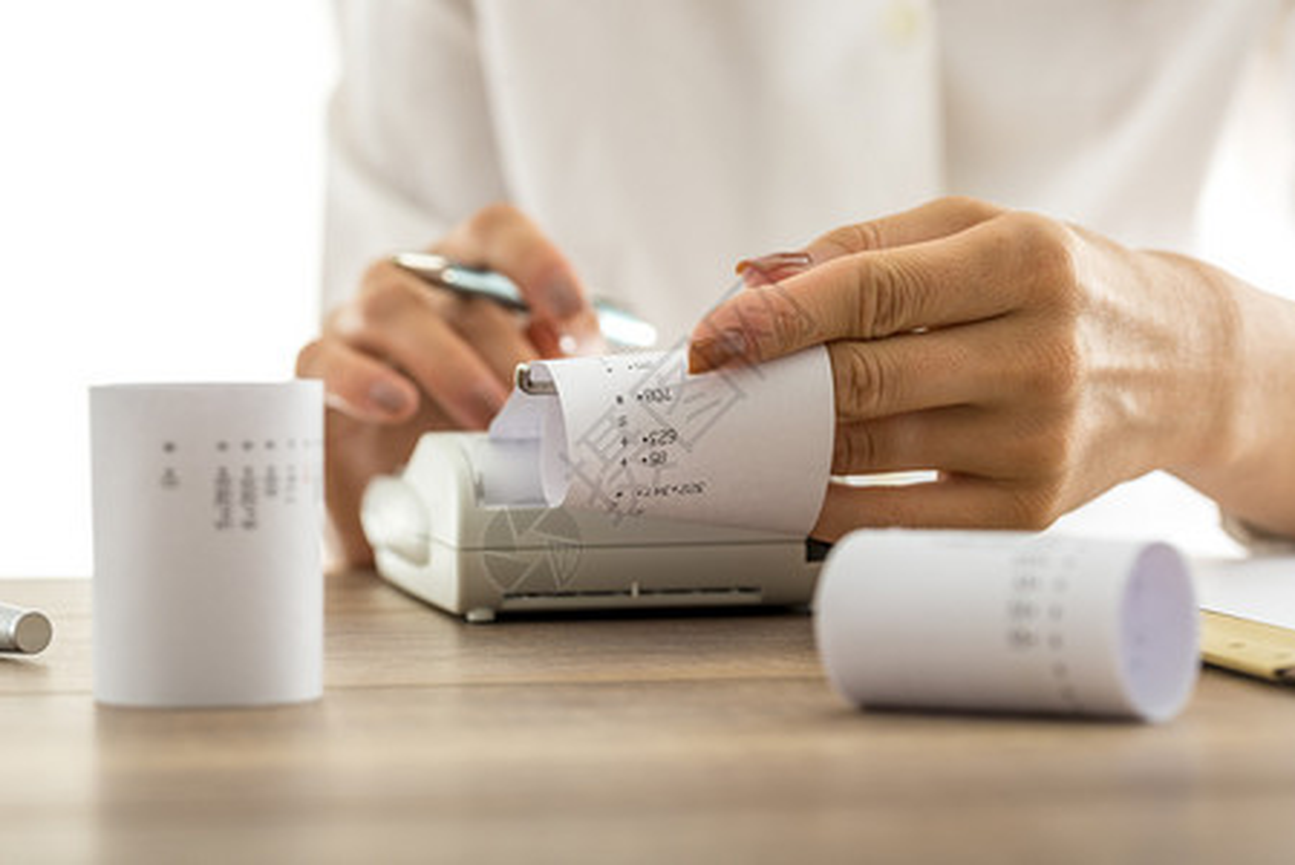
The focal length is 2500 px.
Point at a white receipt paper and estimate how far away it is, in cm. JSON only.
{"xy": [1008, 624], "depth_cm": 35.1}
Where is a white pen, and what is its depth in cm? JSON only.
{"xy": [514, 298], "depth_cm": 59.5}
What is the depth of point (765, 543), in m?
0.468
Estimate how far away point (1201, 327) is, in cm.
49.7
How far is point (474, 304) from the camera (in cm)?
59.9
